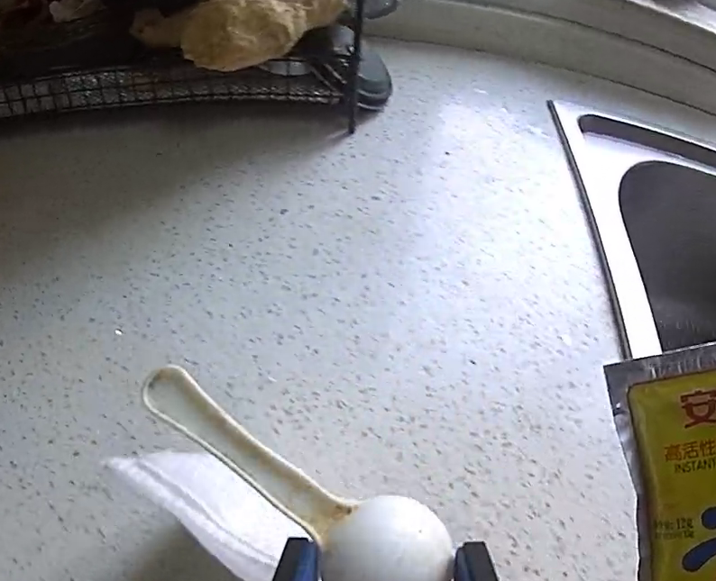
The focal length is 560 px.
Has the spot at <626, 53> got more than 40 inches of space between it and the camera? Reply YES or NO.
NO

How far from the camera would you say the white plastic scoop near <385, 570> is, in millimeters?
103 millimeters

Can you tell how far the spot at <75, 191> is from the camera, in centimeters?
29 centimeters

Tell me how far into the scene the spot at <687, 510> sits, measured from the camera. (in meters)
0.13 meters

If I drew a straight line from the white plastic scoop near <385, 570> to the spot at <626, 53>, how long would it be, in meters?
0.46 meters

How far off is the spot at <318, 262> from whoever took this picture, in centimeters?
27 centimeters

